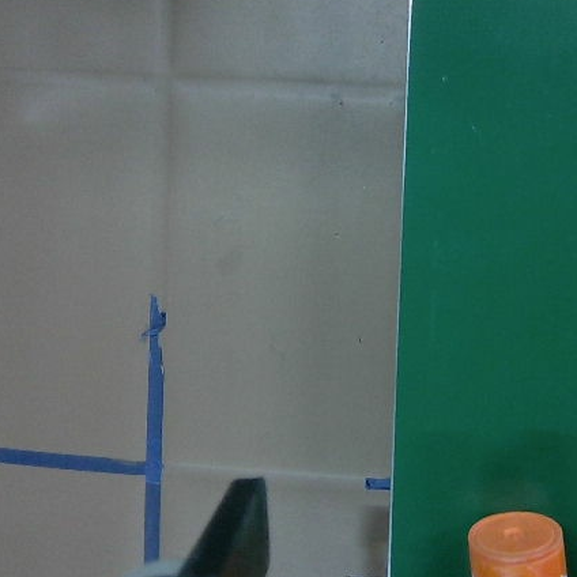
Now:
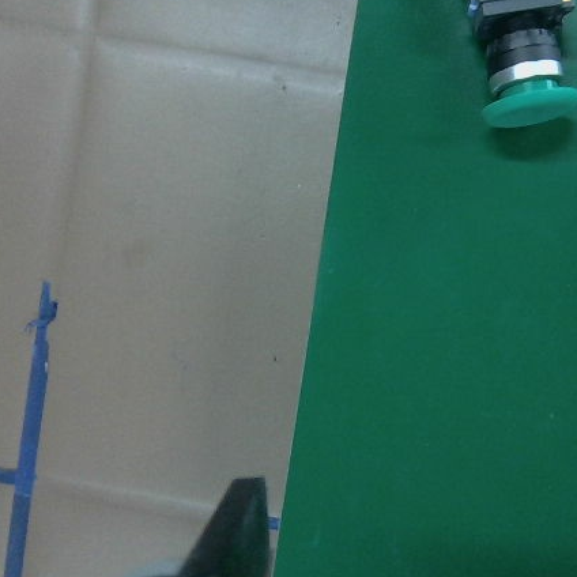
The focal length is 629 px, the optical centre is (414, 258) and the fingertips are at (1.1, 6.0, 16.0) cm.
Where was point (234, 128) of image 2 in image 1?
[302, 144]
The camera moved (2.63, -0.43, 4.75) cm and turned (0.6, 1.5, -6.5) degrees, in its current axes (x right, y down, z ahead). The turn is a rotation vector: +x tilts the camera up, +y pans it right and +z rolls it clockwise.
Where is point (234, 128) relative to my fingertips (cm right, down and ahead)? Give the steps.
Match in image 1: (302, 144)
Lens distortion: small
With the camera's turn undone = (302, 144) rotated by (-0.6, -1.5, 6.5) degrees = (299, 137)
Shift in x = 299 - 234 = 65 px
Pixels from centre = 299 - 414 = -115 px
Depth = (focal length * move right - pixels from centre * move ahead) / shift = (629 * 2.63 - (-115) * 4.75) / 65 = (1654.27 - (-546.25)) / 65 = 2200.52 / 65 = 33.9 cm
Right of the camera = (x - centre x) * depth / focal length = (234 - 414) * 33.9 / 629 = -9.7 cm
Down from the camera = (y - centre y) * depth / focal length = (128 - 258) * 33.9 / 629 = -7.0 cm
From the fingertips = (right, down, depth) - fingertips = (-9.7, -7.0, 33.9) - (1.1, 6.0, 16.0) = (-10.8, -13.0, 17.9) cm
Between the fingers? no
